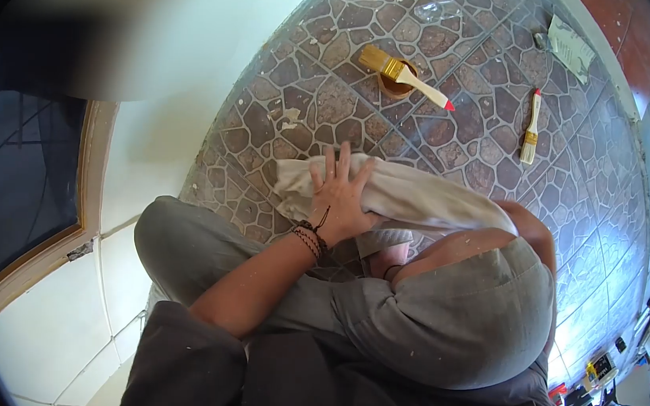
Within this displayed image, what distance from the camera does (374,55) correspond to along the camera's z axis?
0.30 meters

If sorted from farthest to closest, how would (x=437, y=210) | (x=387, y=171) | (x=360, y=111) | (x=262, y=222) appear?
(x=262, y=222) → (x=360, y=111) → (x=387, y=171) → (x=437, y=210)

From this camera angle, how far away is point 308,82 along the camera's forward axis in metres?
0.44

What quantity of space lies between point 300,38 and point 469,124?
1.209 feet

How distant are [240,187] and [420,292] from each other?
0.48m

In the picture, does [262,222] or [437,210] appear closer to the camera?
[437,210]

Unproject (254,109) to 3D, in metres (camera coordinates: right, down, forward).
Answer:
(-0.150, -0.198, 0.478)

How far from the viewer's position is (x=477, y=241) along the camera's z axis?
5.80 inches

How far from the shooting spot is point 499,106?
35.4 cm

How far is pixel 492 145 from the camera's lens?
384 millimetres

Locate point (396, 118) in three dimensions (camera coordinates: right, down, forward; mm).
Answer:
(130, -157, 421)

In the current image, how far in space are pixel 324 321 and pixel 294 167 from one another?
287 millimetres

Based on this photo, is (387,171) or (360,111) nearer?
(387,171)

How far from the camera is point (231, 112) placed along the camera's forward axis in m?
0.49

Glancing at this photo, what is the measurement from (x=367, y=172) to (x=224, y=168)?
1.131 ft

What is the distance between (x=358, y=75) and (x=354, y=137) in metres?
0.12

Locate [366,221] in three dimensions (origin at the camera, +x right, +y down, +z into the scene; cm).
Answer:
(6.3, 2.8, 37.0)

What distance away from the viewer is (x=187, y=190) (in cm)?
58.9

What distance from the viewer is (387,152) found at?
0.44 metres

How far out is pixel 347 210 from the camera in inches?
14.00

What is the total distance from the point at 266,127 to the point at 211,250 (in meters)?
0.29

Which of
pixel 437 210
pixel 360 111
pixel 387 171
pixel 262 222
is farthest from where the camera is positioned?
pixel 262 222
